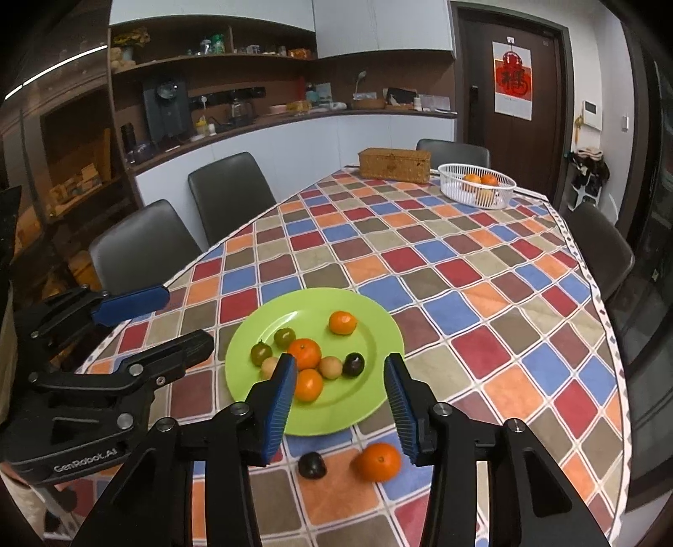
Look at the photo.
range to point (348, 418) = 0.234m
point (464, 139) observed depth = 1.658m
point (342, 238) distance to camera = 0.547m
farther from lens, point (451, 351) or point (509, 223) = point (509, 223)
